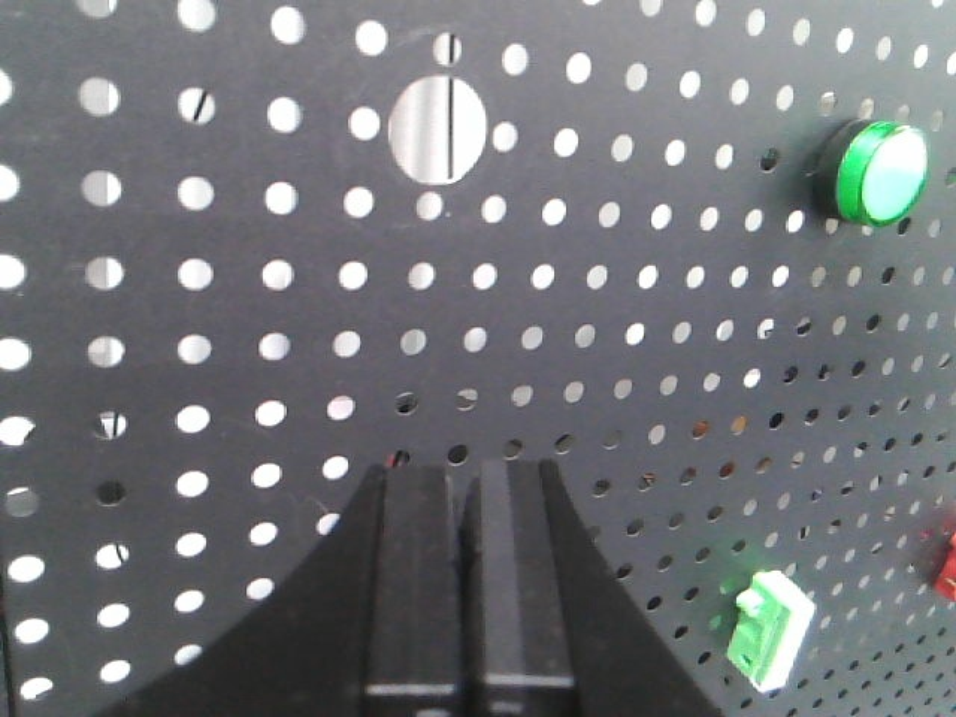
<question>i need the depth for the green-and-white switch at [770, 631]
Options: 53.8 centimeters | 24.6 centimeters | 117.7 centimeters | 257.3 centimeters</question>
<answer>24.6 centimeters</answer>
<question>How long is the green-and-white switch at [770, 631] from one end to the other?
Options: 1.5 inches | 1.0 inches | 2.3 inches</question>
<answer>1.5 inches</answer>
